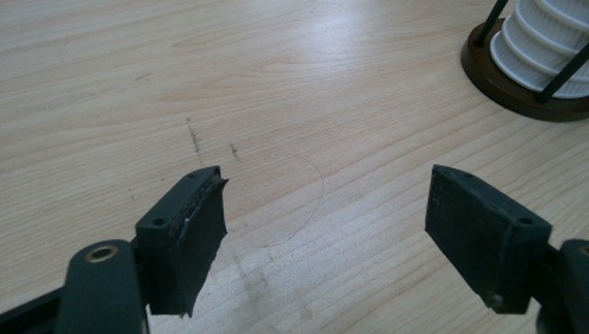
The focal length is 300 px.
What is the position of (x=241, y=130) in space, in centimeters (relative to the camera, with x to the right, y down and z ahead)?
(-3.6, -2.4, 19.8)

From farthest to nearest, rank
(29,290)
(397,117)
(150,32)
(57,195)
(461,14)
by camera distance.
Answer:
(461,14) > (150,32) > (397,117) > (57,195) > (29,290)

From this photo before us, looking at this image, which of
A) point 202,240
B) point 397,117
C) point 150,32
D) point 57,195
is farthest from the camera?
point 150,32

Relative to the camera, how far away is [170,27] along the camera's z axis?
0.255 metres

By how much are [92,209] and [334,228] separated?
13.4cm

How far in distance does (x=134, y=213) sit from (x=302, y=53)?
0.168m

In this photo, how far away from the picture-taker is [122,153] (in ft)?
0.610

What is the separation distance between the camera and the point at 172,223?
0.067 metres

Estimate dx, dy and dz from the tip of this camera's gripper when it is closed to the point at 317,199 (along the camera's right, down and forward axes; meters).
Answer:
(0.003, 0.011, 0.059)

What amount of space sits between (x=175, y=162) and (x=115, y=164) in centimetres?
3.6

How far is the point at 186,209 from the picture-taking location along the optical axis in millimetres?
74

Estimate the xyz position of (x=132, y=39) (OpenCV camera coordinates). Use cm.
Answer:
(-13.3, -10.4, 24.5)

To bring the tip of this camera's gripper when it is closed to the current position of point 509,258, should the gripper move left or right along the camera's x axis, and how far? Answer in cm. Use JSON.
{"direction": "right", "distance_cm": 3.9}

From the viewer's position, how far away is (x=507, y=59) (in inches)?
8.37

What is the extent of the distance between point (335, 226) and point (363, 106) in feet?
0.303

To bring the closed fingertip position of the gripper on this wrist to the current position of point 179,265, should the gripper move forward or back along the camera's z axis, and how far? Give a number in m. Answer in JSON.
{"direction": "back", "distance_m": 0.046}

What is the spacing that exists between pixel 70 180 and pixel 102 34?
142 mm

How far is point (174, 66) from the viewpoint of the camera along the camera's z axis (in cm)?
23.0

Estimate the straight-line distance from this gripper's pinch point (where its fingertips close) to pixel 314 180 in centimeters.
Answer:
6.6

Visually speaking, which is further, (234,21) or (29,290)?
(234,21)

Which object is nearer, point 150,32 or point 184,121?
point 184,121

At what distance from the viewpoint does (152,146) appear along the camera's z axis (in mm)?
189

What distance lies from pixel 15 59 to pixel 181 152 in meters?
0.165

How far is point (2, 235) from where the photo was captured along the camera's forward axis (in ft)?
0.515

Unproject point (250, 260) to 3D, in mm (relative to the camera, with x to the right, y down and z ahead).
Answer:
(-23, 48, 154)

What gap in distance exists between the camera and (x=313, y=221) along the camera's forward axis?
0.544 feet

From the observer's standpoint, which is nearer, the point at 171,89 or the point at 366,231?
the point at 366,231
